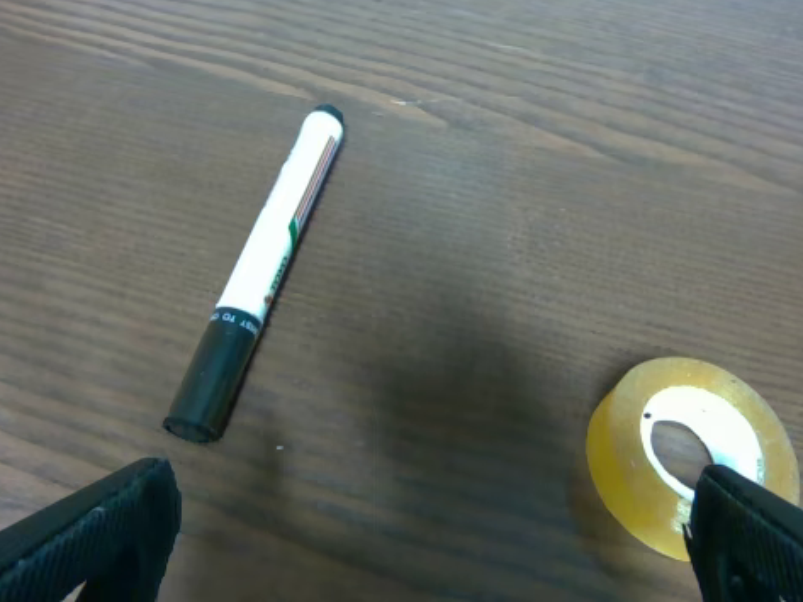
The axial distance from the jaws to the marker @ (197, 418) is 0.05m.
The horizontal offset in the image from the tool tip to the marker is 0.06m to the left.
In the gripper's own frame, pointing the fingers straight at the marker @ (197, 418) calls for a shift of 0.06m to the left and 0.03m down.
